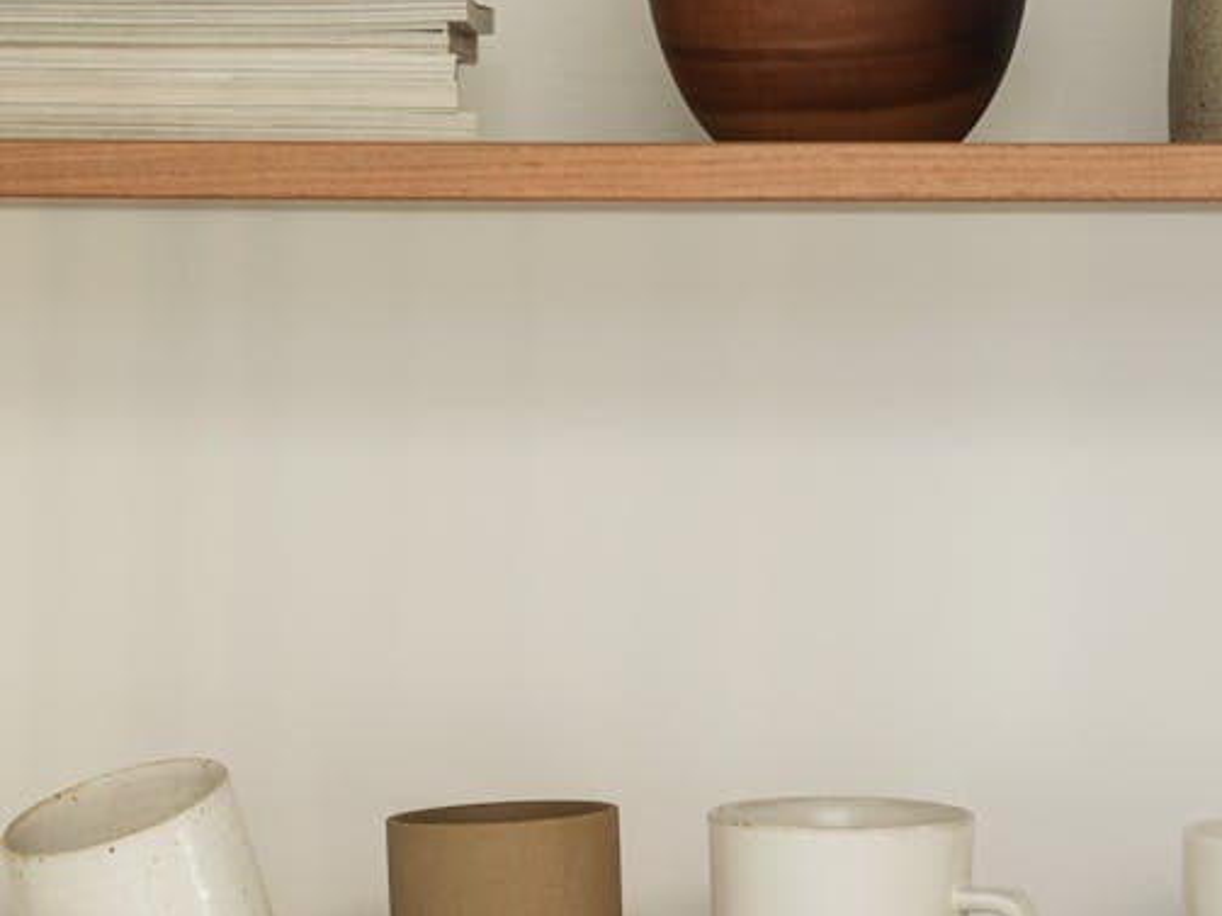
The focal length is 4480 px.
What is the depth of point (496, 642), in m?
1.663
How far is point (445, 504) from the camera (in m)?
1.665
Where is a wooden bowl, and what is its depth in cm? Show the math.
Position in the image: (839, 47)
Endpoints: (659, 40), (1014, 47)
Apparent size = sqrt((1014 - 659)^2 + (47 - 40)^2) = 355 px
True size ≈ 11.9 cm
Depth = focal length * true size / apparent size = 4480 * 11.9 / 355 = 150.2 cm
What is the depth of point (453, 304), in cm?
166.5
